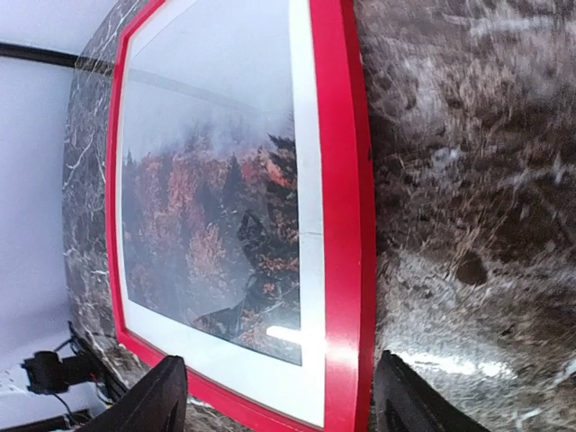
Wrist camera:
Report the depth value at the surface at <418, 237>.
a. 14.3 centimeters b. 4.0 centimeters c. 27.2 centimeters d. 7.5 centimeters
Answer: a.
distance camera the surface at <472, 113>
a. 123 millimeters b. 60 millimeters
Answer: a.
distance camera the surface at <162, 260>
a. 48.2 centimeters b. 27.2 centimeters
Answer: b.
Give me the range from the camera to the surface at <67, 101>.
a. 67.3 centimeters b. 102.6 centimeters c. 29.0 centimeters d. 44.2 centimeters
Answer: a.
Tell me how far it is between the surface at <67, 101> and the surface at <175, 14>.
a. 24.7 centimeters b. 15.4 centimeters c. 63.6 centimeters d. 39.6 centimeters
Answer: c.
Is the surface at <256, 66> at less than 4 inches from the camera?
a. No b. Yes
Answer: a.
